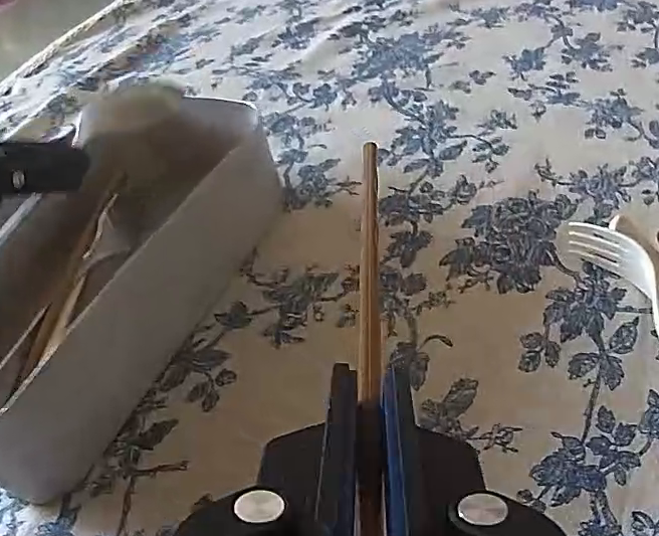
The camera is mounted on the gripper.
Query: Tell me the distance between the camera and point <317, 17>. (Unit: cm) Roughly is fine.
Result: 50
Query: which one closer to camera, point <561, 142> or point <652, 324>?
Result: point <652, 324>
Query: Compute the norm of the vector from point <630, 371> to point <317, 17>. (Unit: cm) Roughly is fine.
Result: 41
Query: Estimate the true distance between point <486, 382> and point <652, 324>. (Unit: cm) Roughly is fine.
Result: 7
Query: What distance is point <49, 71> from the camera at, in cm? Roughly is fine.
Result: 57
